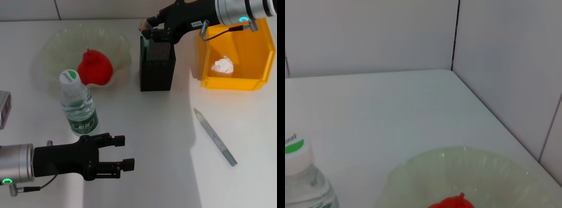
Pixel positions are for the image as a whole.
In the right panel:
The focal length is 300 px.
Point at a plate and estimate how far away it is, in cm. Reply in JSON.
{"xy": [523, 185], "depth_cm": 41.5}
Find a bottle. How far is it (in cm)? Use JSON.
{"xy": [305, 199], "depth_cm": 24.2}
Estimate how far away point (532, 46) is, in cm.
51.4
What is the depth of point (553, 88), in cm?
48.1
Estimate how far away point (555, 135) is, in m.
0.49
